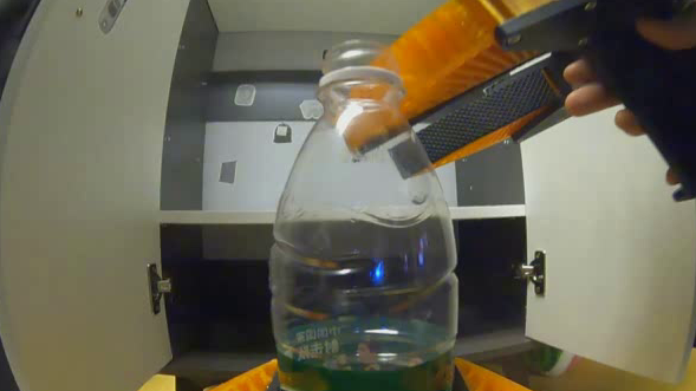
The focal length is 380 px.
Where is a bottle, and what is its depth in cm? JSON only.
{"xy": [362, 254], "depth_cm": 10.7}
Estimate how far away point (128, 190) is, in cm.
31.6
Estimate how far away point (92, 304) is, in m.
0.23
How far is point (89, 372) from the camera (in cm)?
19.9
